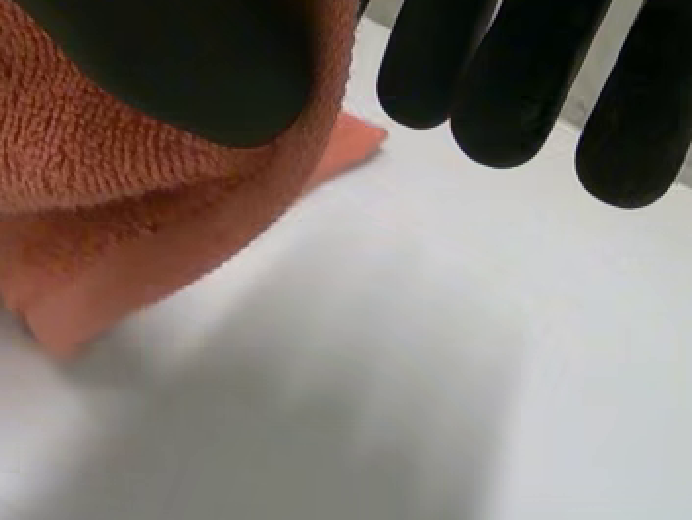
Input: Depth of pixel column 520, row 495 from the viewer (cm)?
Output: 22.3 centimetres
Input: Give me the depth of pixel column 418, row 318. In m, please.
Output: 0.276 metres
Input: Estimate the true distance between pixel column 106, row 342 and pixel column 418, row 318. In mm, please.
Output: 112 millimetres
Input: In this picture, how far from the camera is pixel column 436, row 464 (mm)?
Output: 219 millimetres
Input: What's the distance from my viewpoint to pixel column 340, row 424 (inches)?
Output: 8.5 inches
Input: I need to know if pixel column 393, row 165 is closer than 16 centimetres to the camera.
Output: No
